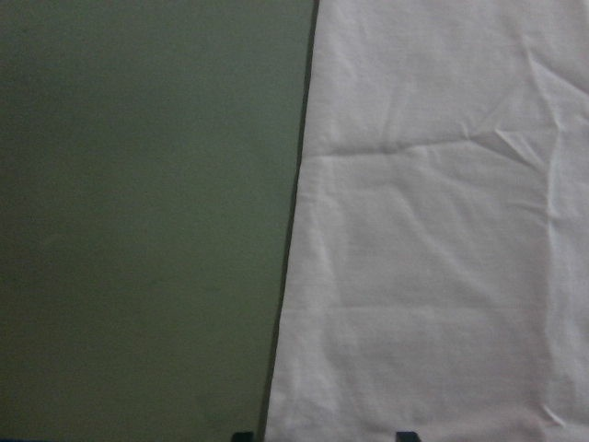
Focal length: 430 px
I'd like the distance from the camera to point (222, 153). Reply in plain English.

Point (222, 153) is at a depth of 169 millimetres.

Estimate the camera's range to point (25, 247). Reply in plain English.

The estimated depth of point (25, 247) from the camera is 159 millimetres.

How far would I have to move to get from point (364, 62) to point (222, 153) in a straight line? Reply in plain English.

The vector from point (364, 62) to point (222, 153) has a length of 70 millimetres.

how far is point (320, 63) from point (25, 247) in real life
Reply in plain English.

Taking depth into account, point (25, 247) and point (320, 63) are 135 millimetres apart.

Depth to point (502, 259), please. Reply in plain English.

The camera depth at point (502, 259) is 170 millimetres.

What's the straight distance from point (502, 259) over to point (533, 278)? Reply in plain English.

Measured in 3D, the distance from point (502, 259) to point (533, 278) is 14 millimetres.

